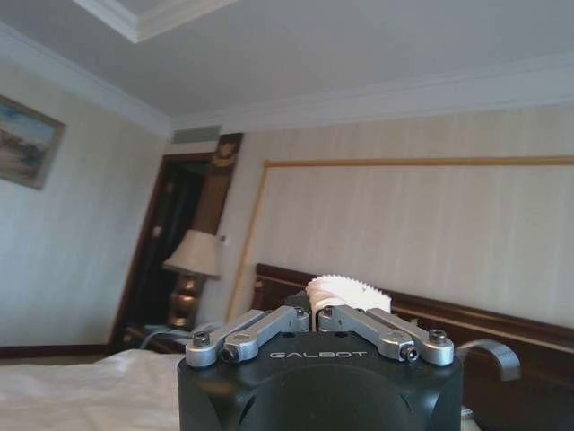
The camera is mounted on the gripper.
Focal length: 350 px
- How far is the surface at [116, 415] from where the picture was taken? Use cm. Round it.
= 110
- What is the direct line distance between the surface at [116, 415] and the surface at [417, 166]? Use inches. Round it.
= 75
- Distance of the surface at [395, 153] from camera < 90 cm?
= No
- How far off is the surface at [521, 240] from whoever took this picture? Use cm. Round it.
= 170
